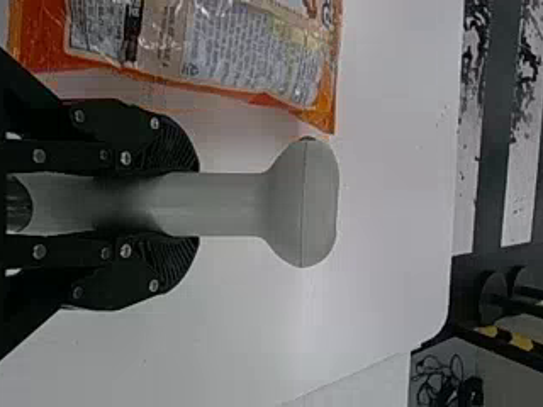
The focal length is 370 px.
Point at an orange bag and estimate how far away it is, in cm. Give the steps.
Pixel: (246, 50)
Endpoints: (10, 43), (336, 67)
Size in the image = sqrt((336 - 10)**2 + (67 - 43)**2) = 327 px
True size ~ 21.9 cm
Distance = focal length * true size / size in the image = 370 * 21.9 / 327 = 24.8 cm
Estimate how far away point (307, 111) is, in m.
0.31
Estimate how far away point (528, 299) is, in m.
2.42
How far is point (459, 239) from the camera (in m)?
1.91
